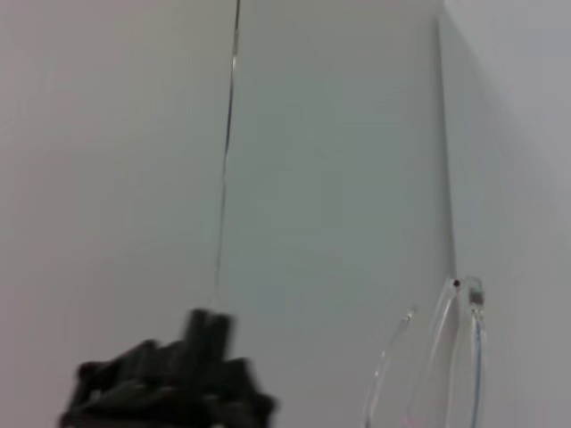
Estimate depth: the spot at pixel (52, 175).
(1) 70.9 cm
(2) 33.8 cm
(1) 70.9 cm
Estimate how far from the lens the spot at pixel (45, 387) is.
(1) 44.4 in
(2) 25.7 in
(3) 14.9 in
(2) 25.7 in
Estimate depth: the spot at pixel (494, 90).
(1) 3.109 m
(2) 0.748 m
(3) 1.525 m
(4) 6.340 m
(2) 0.748 m
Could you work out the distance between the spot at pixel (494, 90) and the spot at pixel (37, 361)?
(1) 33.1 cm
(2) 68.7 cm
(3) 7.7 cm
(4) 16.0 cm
(2) 68.7 cm
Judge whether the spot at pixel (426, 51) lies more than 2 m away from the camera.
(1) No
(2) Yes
(1) No
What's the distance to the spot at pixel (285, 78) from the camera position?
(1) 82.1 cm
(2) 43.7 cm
(1) 82.1 cm
